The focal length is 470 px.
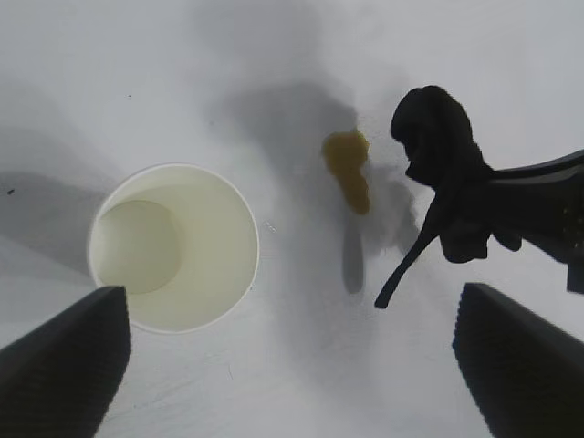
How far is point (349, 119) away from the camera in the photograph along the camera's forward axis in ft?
1.152

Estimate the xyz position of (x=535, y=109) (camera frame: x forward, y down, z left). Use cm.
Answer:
(46.4, -9.4, -23.2)

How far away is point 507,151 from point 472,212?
0.622 ft

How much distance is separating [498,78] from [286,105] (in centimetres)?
23.0

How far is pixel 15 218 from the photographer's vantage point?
0.235 meters

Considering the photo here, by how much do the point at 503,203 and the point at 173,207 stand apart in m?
0.184

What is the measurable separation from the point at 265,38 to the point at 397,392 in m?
0.273

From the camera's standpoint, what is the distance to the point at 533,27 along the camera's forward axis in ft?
1.546

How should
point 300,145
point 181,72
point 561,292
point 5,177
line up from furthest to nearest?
point 561,292 → point 300,145 → point 181,72 → point 5,177

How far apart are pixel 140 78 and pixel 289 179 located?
0.113 metres

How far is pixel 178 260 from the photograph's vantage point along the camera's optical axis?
0.903ft

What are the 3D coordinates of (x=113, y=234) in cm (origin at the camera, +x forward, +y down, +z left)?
(25.8, 1.5, 10.0)

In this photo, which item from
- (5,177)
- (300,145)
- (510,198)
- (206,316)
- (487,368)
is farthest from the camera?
(300,145)

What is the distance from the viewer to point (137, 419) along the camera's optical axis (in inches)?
10.11

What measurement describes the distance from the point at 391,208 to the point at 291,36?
0.484 feet

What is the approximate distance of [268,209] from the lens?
0.311 meters

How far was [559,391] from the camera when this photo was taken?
83mm

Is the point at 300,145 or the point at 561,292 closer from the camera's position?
the point at 300,145

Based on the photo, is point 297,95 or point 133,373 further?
point 297,95

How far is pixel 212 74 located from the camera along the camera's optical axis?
297mm

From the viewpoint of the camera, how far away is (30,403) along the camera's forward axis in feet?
0.260

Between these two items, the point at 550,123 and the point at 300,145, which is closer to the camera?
the point at 300,145

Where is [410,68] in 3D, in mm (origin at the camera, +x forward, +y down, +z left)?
(386, -112, -92)
